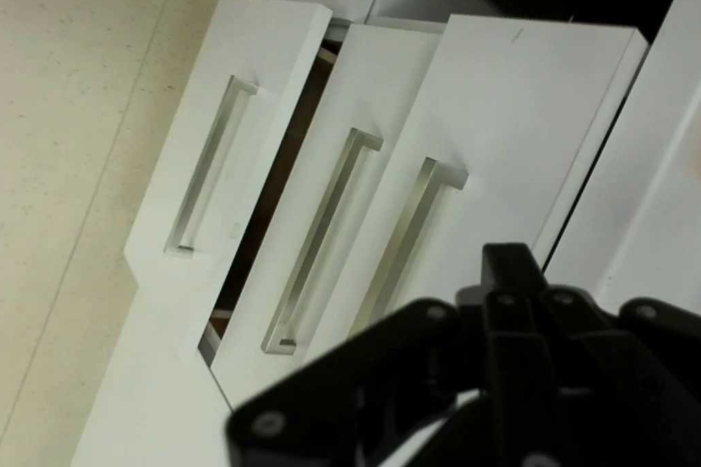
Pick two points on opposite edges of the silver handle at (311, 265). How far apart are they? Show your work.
Actual span ~ 27.0 cm
Endpoints: (274, 353), (368, 133)
Apparent span = sqrt((368 - 274)**2 + (353 - 133)**2) = 239 px
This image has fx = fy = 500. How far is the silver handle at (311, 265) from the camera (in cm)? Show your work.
Distance from the camera = focal length * actual span / apparent span = 500 * 27.0 / 239 = 56.5 cm
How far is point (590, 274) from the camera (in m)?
0.296
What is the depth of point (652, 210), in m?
0.289
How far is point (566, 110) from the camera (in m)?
0.329
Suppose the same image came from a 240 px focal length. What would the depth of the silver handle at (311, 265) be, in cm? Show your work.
Distance from the camera = focal length * actual span / apparent span = 240 * 27.0 / 239 = 27.1 cm
